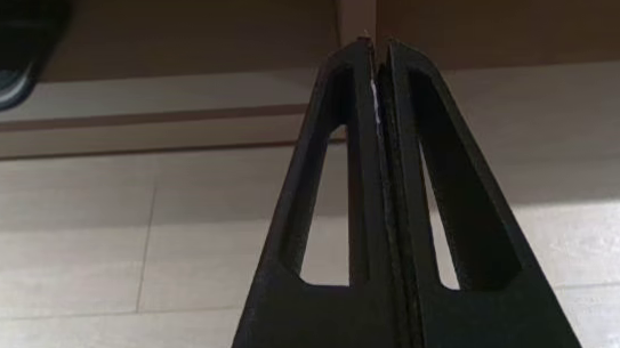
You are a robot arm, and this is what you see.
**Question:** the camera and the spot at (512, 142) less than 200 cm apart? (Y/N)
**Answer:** Y

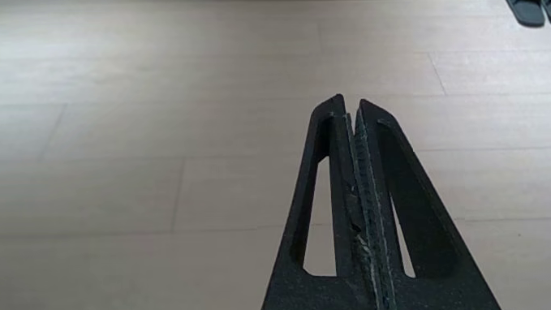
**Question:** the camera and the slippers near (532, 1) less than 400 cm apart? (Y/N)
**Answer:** Y

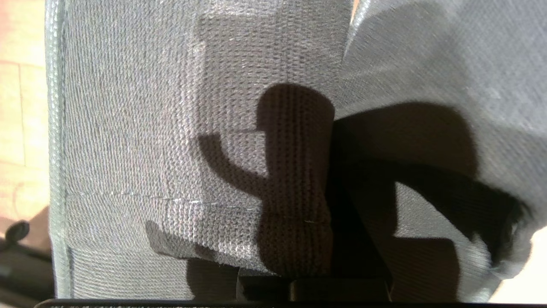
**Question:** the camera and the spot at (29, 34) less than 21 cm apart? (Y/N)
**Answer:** N

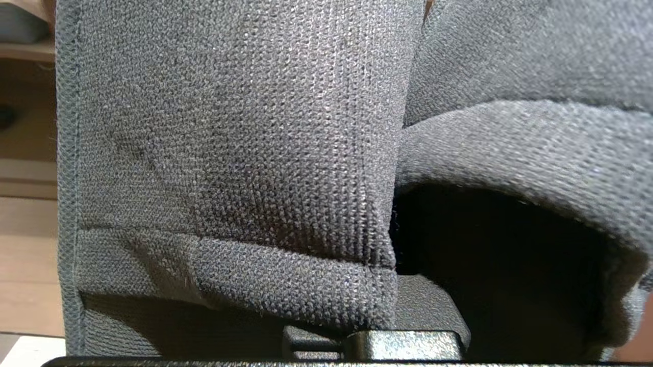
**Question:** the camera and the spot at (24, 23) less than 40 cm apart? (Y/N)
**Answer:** N

